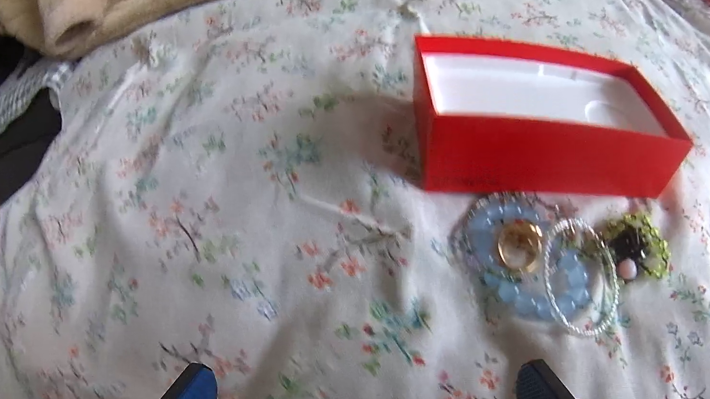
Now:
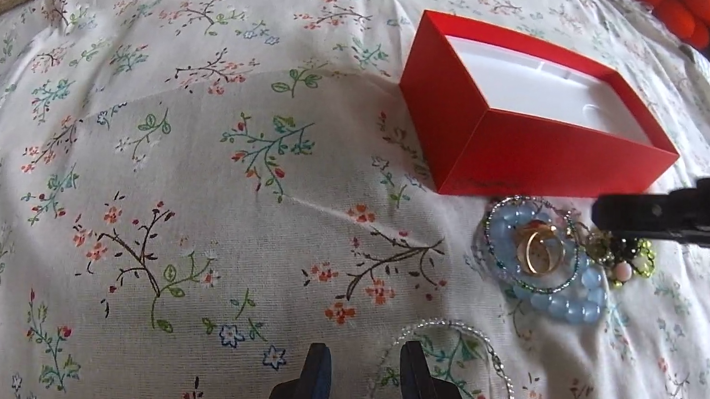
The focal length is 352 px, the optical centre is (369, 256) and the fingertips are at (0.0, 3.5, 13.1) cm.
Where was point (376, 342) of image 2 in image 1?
[343, 304]
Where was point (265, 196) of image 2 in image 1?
[282, 194]
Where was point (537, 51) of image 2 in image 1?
[539, 56]
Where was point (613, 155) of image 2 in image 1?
[605, 147]
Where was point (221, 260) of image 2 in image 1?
[243, 237]
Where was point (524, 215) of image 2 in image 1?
[510, 210]
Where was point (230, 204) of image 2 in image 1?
[256, 200]
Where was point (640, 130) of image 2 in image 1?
[654, 122]
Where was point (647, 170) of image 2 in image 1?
[659, 161]
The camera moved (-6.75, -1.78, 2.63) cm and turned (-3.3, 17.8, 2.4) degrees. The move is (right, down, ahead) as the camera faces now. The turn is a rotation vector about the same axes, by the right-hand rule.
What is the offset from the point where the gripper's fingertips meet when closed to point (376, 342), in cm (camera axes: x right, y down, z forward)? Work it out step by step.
Match in image 1: (343, 304)
Lens distortion: small
With the camera's turn undone = (343, 304) rotated by (3.3, -17.8, -2.4) degrees = (229, 290)
Parallax in x = 229 - 376 = -147 px
Pixels from centre = 229 - 369 = -140 px
Depth = (focal length · move right - pixels from centre · move ahead) / parallax = (352 · (-6.75) - (-140) · 2.63) / (-147) = (-2376 - (-368.2)) / (-147) = -2007.8 / (-147) = 13.7 cm
Right of the camera = (x - centre x) · depth / focal length = (376 - 369) · 13.7 / 352 = 0.3 cm
Down from the camera = (y - centre y) · depth / focal length = (342 - 256) · 13.7 / 352 = 3.3 cm
Offset = (right, down, depth) - fingertips = (0.3, 3.3, 13.7) - (0.0, 3.5, 13.1) = (0.3, -0.2, 0.6) cm
Between the fingers? maybe
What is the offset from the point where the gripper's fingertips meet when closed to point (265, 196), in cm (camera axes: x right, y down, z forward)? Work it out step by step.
Match in image 1: (282, 194)
Lens distortion: small
With the camera's turn undone = (282, 194) rotated by (3.3, -17.8, -2.4) degrees = (146, 169)
Parallax in x = 146 - 265 = -119 px
Pixels from centre = 146 - 369 = -223 px
Depth = (focal length · move right - pixels from centre · move ahead) / parallax = (352 · (-6.75) - (-223) · 2.63) / (-119) = (-2376 - (-586.49)) / (-119) = -1789.51 / (-119) = 15.0 cm
Right of the camera ≈ -4.6 cm
Down from the camera ≈ -2.7 cm
Offset = (right, down, depth) - fingertips = (-4.6, -2.7, 15.0) - (0.0, 3.5, 13.1) = (-4.6, -6.2, 1.9) cm
Between the fingers? no
